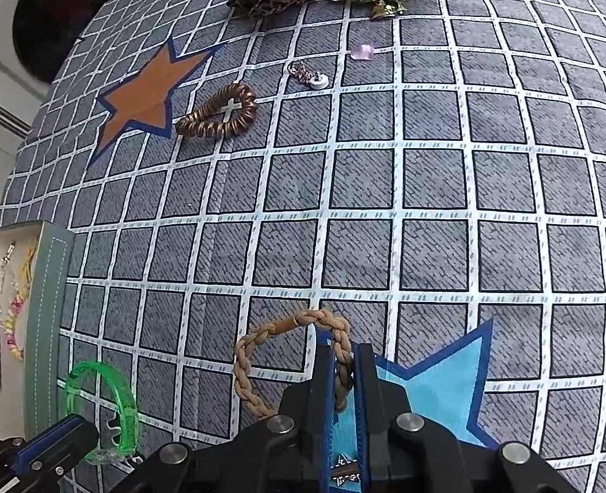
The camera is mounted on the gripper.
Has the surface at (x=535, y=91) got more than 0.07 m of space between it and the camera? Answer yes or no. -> Yes.
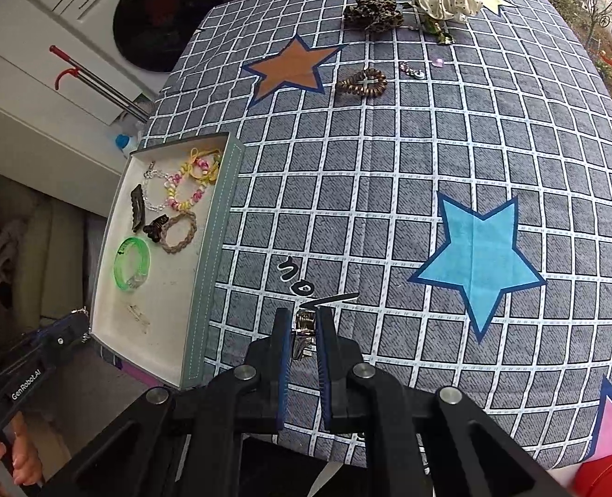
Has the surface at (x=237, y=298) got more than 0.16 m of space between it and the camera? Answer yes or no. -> Yes.
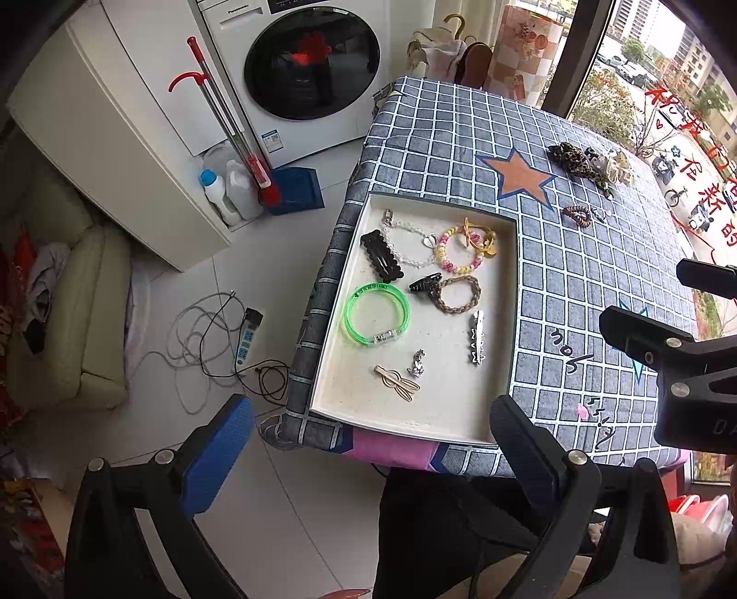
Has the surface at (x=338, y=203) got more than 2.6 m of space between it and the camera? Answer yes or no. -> No.
